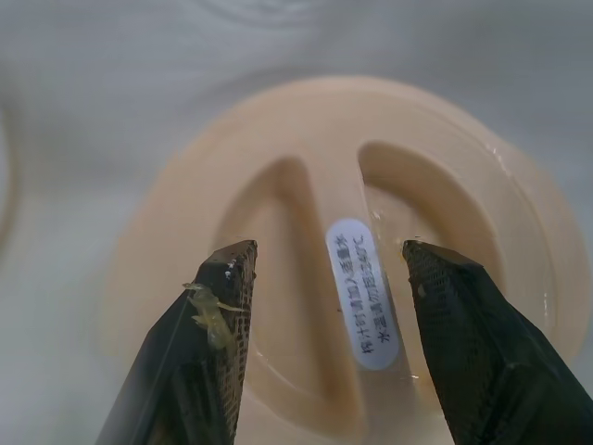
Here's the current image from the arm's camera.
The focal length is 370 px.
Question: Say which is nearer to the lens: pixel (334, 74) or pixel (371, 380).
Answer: Pixel (371, 380).

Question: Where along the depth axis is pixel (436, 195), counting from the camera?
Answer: 118 mm.

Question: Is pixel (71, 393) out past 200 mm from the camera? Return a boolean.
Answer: False

